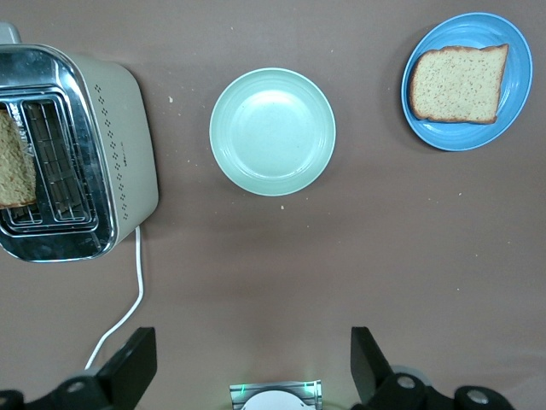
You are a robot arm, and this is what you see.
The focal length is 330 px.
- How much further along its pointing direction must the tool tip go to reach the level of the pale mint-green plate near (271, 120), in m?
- Around 0.386 m forward.
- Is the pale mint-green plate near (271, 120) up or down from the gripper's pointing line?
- Shift up.
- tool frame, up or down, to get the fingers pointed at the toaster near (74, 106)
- The gripper should go up.
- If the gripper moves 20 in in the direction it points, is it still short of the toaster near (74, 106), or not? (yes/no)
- No.
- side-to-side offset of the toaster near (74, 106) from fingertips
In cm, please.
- Something like 21.0 cm to the left.
